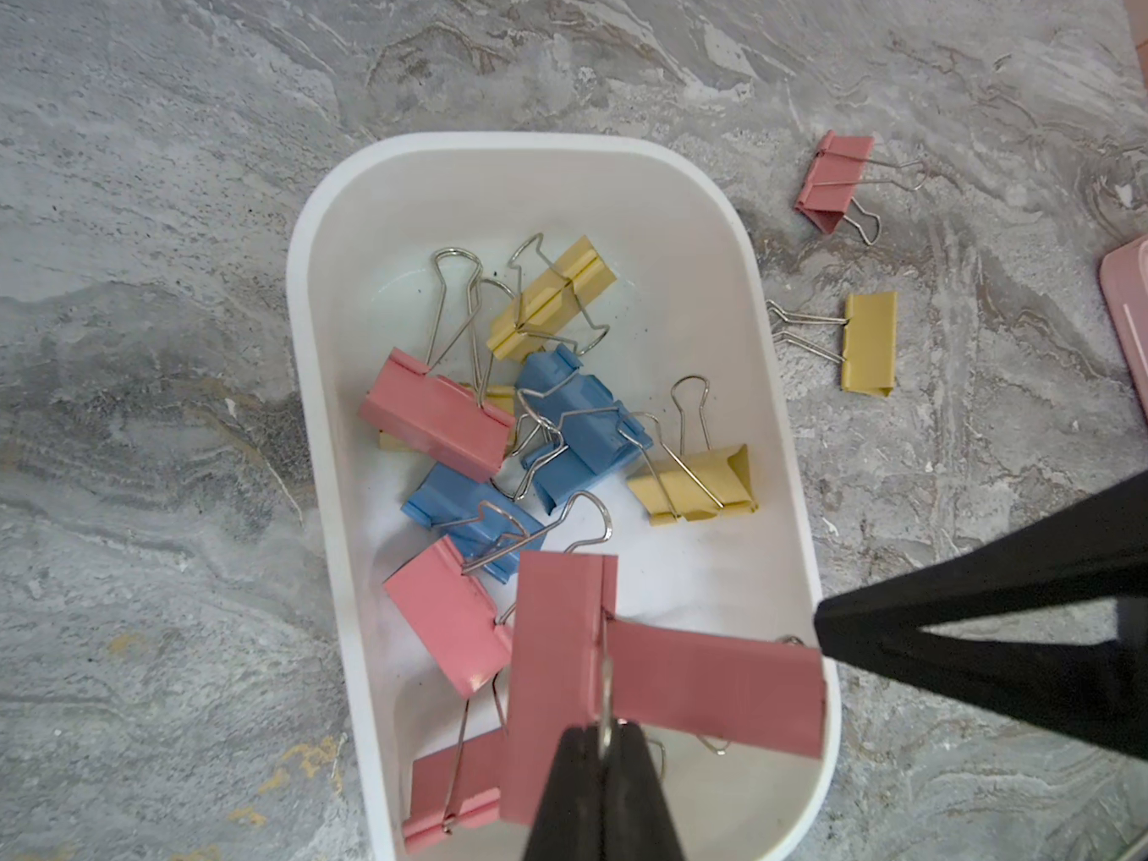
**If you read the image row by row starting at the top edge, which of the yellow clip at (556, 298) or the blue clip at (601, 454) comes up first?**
The yellow clip.

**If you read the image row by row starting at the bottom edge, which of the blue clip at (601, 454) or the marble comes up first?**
The blue clip.

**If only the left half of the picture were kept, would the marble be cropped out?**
No.

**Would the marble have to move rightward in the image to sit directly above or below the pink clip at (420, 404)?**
Yes.

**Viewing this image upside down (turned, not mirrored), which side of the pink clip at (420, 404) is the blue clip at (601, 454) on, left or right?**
Left.

